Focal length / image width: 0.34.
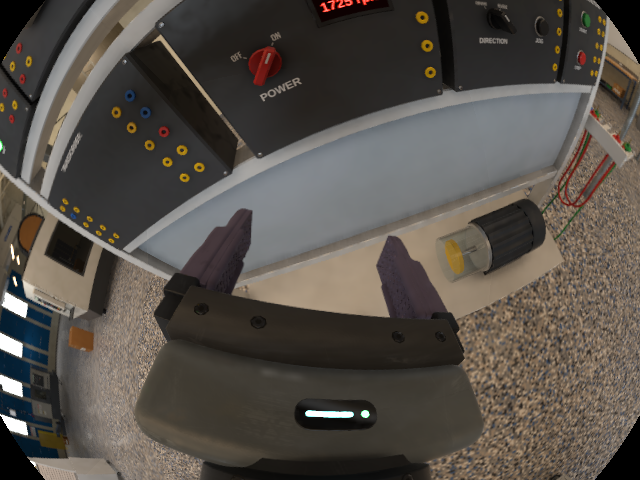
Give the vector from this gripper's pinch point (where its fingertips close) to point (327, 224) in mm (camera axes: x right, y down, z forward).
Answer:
(17, -34, 326)

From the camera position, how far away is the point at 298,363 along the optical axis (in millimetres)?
51

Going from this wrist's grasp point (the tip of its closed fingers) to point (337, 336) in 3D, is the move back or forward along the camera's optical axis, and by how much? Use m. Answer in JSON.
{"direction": "back", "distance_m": 0.094}

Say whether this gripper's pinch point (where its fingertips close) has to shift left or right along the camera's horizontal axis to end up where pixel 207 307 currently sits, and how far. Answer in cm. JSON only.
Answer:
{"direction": "left", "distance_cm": 3.2}

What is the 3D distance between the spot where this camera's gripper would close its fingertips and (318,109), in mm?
160

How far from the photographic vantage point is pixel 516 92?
197mm

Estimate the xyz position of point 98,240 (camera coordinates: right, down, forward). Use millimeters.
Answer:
(-497, 1, 314)

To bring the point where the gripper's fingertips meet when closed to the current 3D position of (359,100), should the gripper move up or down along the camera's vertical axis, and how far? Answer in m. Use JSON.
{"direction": "up", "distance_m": 0.159}

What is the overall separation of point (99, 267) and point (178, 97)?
4.982 metres

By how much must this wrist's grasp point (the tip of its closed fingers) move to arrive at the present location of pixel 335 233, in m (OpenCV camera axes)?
(0.037, -0.015, 0.362)

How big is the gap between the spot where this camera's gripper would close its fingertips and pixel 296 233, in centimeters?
33.9

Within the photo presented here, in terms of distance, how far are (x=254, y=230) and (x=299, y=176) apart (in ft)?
0.552

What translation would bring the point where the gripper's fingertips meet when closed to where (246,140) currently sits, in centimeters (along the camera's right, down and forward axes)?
(-8.7, -11.9, 8.1)

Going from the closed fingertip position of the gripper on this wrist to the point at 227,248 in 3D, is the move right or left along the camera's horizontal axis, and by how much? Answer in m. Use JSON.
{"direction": "left", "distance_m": 0.044}

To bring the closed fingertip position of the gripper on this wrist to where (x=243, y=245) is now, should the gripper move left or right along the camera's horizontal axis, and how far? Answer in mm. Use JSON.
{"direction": "left", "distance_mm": 46}

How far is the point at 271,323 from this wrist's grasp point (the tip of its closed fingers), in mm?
99

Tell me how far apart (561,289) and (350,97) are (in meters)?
1.840

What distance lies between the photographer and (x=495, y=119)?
274 mm

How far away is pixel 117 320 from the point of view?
2457mm

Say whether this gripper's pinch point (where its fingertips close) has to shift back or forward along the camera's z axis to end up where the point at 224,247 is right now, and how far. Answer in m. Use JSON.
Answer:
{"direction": "back", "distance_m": 0.053}
